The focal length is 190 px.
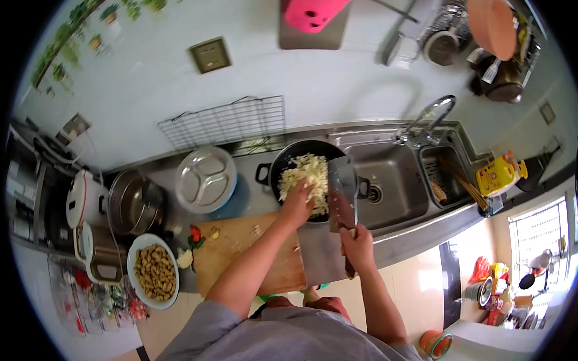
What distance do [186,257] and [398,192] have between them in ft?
3.021

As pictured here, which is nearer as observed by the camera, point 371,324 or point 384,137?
point 371,324

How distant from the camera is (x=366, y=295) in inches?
13.66

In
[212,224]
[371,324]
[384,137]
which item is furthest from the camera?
[384,137]

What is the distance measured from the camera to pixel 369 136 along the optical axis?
0.742 m

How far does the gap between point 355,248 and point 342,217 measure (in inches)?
3.76

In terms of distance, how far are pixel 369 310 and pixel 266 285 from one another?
331 millimetres

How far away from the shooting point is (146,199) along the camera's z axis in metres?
0.471

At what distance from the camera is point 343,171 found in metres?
0.457

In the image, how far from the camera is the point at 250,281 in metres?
0.334

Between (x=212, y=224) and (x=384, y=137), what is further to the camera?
(x=384, y=137)

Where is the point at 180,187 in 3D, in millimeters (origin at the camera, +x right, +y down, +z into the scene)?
(-358, 23, 564)

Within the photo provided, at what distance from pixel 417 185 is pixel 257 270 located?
79.7 centimetres

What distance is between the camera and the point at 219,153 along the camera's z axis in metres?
0.590

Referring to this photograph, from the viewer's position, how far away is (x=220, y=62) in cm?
36.0

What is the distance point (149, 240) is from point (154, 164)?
0.335 metres

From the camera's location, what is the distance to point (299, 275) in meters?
0.536

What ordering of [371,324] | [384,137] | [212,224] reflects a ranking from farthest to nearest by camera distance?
[384,137], [212,224], [371,324]

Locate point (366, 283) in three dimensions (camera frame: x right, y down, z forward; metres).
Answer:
(0.165, 0.223, 0.349)

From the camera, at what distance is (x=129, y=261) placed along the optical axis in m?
0.493

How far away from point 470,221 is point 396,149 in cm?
53.1

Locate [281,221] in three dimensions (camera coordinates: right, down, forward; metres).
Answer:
(-0.017, 0.096, 0.447)
